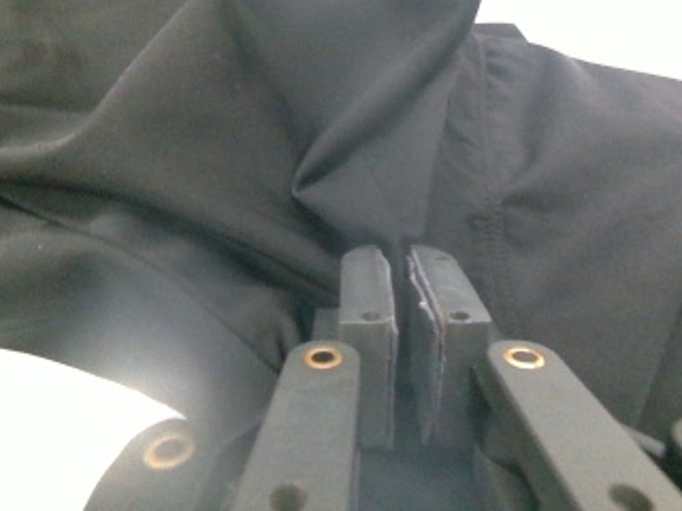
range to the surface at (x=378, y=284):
9 cm.
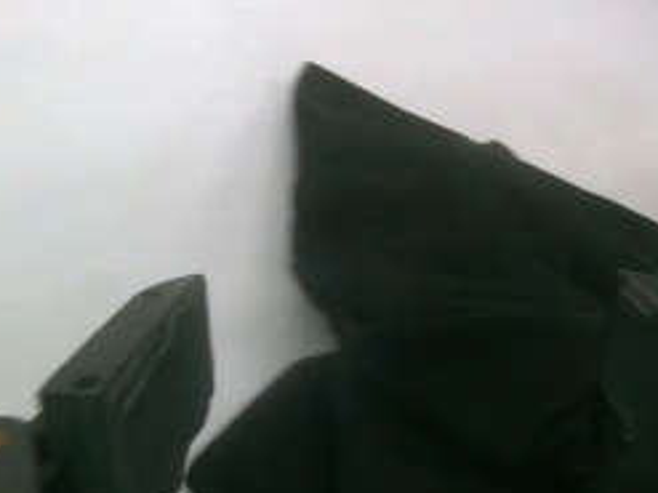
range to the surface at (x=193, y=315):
9 cm.
